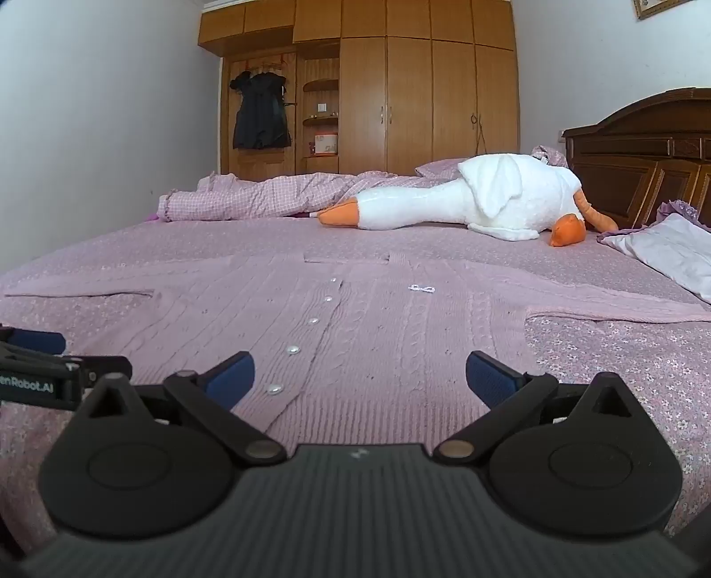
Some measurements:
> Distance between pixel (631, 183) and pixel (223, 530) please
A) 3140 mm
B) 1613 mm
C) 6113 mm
B)
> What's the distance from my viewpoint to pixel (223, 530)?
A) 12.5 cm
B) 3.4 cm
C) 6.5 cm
B)
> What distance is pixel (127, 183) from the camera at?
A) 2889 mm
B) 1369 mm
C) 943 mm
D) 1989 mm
D)
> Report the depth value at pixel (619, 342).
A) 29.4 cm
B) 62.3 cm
A)
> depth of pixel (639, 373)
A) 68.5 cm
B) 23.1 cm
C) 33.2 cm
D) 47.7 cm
B)
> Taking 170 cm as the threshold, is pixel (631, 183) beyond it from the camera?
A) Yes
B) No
B)
